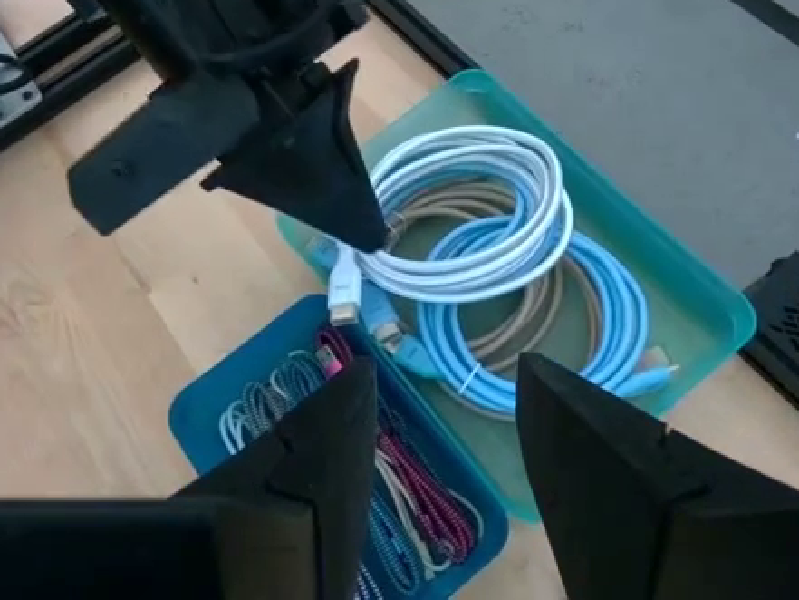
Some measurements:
Question: Suppose a robot must pull the pale teal bin at column 700, row 310, not push it, so it ends up further off-centre in the image. Which side of the pale teal bin at column 700, row 310 should the gripper hold, right or left?
Answer: right

Question: If the camera had to face away from the pale teal bin at column 700, row 310, which way would it rotate, left or right?
Answer: left

